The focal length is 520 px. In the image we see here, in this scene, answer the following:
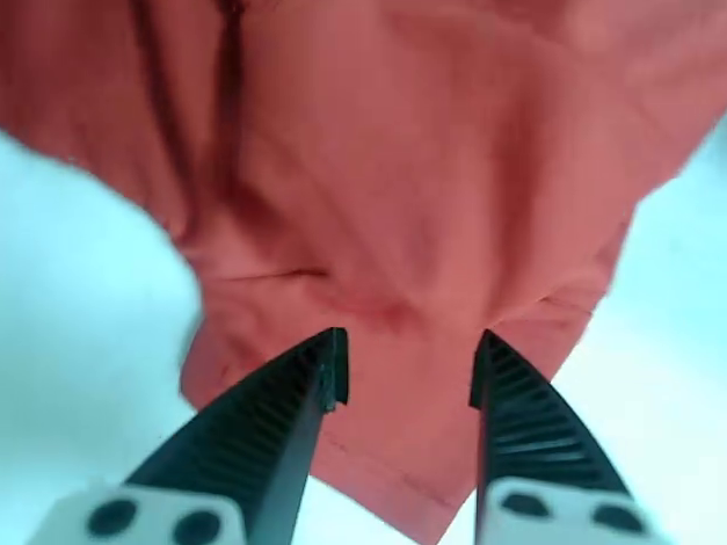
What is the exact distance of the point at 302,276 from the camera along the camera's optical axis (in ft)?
0.574

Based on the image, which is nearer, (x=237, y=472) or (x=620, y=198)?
(x=237, y=472)

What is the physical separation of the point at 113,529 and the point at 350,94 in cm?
13.0

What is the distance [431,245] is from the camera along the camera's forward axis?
0.168 metres

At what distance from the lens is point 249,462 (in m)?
0.089

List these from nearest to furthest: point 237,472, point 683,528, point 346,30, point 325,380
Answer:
point 237,472
point 325,380
point 346,30
point 683,528

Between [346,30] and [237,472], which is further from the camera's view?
[346,30]

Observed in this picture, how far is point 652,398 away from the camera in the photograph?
187 millimetres

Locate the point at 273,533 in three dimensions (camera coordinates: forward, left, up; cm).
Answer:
(8.7, 1.5, -4.3)

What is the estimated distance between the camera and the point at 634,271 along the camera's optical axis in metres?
0.178

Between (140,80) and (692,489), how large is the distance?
0.242 metres

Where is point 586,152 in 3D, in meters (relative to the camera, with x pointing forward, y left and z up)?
(0.162, -0.070, 0.038)

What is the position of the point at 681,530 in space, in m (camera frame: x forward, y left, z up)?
(0.199, -0.123, -0.100)

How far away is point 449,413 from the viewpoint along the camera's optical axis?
0.188 meters

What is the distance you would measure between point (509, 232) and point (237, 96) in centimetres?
9.6

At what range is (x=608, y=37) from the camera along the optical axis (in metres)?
0.162

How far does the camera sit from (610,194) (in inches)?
6.60

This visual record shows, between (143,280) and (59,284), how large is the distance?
1.09 inches

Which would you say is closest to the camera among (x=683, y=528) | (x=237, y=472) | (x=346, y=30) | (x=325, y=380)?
(x=237, y=472)

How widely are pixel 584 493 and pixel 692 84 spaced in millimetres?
148

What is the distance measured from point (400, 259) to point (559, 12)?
9.0cm

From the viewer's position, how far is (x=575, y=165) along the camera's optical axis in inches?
6.38
